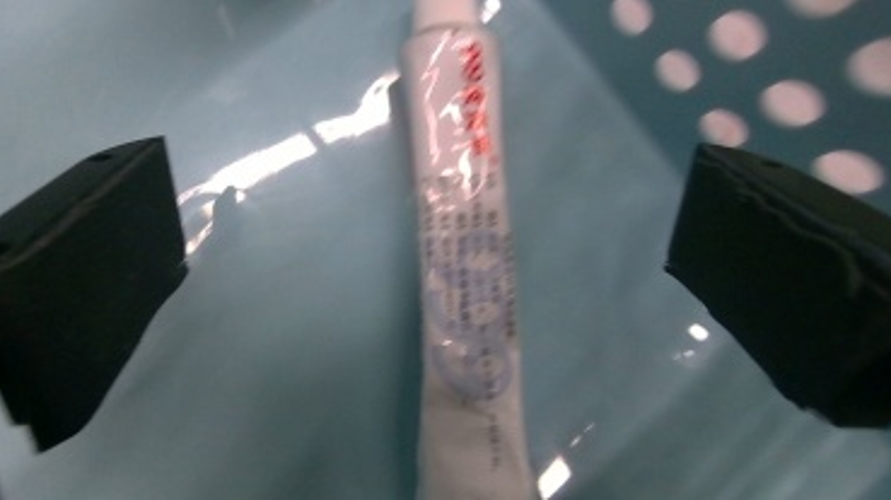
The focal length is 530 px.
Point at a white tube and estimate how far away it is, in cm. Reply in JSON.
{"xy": [474, 464], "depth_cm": 9.7}
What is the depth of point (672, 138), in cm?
11.8
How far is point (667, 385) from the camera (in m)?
0.12
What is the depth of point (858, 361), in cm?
5.9
